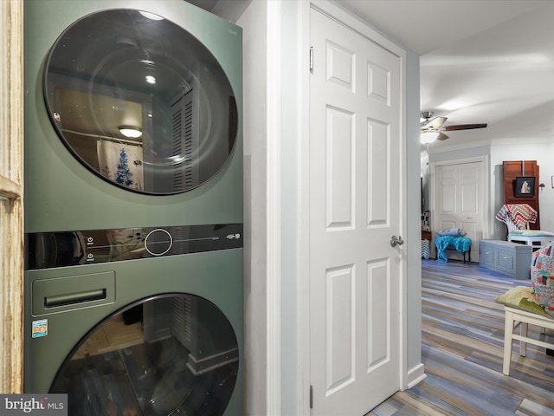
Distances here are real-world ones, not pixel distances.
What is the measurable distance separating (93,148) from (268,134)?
0.63 meters

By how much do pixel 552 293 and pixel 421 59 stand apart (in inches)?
85.0

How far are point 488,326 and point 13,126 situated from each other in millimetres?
3667

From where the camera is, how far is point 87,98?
0.80 metres

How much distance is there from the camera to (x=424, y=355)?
232 centimetres

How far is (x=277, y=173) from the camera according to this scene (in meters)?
1.22

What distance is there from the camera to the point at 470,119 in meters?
4.69

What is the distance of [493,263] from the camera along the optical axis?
17.5 feet

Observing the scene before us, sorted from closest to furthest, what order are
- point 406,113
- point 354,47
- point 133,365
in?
1. point 133,365
2. point 354,47
3. point 406,113

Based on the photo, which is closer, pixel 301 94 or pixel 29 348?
pixel 29 348

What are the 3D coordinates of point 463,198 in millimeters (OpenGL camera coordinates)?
(3977, 212, -6371)

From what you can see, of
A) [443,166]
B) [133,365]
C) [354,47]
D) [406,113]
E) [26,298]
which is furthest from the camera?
[443,166]

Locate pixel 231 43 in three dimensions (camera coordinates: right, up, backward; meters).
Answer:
(-0.17, 0.61, -1.10)

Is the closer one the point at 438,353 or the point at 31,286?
the point at 31,286

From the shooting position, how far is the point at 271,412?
1.21 meters

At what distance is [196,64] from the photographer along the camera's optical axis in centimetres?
100

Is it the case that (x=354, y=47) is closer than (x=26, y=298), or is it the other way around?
(x=26, y=298)

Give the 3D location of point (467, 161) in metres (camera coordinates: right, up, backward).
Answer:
(4.01, 0.98, -6.31)

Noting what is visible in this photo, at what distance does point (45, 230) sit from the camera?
76cm

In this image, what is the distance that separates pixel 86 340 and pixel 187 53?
91cm

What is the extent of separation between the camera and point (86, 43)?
80cm

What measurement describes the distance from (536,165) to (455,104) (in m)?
3.20

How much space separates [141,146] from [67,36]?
1.04 feet
